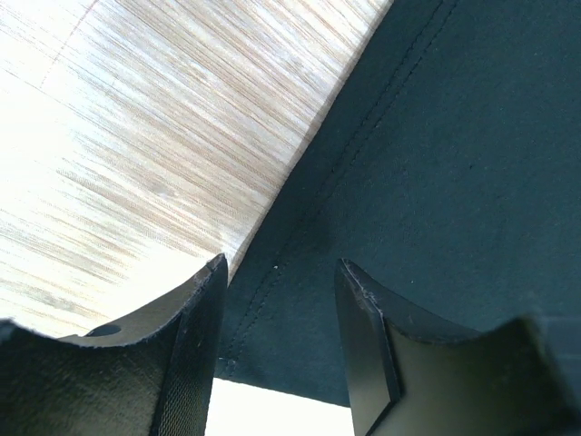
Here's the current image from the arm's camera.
- point x=235, y=399 depth from viewpoint: 19.7 centimeters
- point x=48, y=237 observed depth: 14.0 centimeters
- nearer to lens (point x=244, y=403 / point x=166, y=417): point x=166, y=417
- Distance (point x=201, y=371, point x=244, y=403): 11.9 centimeters
- depth to point x=550, y=244: 19.7 centimeters
- point x=48, y=237 distance from point x=166, y=417: 10.4 centimeters
- depth of point x=201, y=371: 9.8 centimeters
- camera depth of point x=196, y=229: 15.1 centimeters
